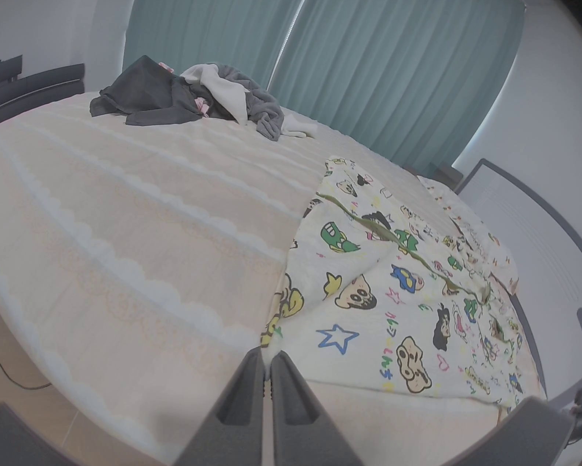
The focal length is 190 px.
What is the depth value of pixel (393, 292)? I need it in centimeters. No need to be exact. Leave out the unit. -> 19
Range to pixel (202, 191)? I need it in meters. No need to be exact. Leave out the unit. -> 0.18
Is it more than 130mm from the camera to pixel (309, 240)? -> Yes.
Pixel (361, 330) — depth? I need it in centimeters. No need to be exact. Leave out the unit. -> 13
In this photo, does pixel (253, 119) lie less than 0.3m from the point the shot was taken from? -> No.
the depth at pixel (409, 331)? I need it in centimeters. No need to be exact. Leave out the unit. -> 15
